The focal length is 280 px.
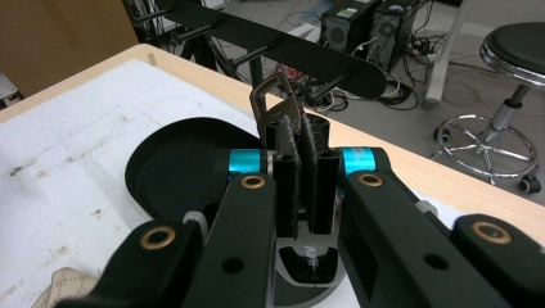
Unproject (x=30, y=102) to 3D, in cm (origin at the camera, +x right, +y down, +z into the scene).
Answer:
(-45.3, -9.7, 51.9)

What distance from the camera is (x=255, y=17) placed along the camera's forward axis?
2204 millimetres

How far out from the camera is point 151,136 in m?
0.38

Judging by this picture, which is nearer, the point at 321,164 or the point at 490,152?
the point at 321,164

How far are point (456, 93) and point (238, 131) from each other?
4.920 ft

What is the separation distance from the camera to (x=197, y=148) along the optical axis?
1.297ft

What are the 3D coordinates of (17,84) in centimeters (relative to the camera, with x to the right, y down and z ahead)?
(-129.5, -35.5, 141.2)

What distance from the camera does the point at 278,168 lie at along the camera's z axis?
8.8 cm

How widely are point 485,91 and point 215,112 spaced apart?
5.154 feet

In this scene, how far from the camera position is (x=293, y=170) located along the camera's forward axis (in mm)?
88

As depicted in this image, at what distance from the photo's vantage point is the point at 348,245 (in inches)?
3.14

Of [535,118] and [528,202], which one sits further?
[535,118]

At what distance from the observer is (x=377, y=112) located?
1.39 m

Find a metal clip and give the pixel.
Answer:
(278, 103)

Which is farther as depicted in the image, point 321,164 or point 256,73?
point 256,73

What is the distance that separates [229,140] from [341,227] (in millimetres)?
321

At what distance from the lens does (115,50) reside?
152.7cm

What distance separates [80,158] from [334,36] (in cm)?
129.8
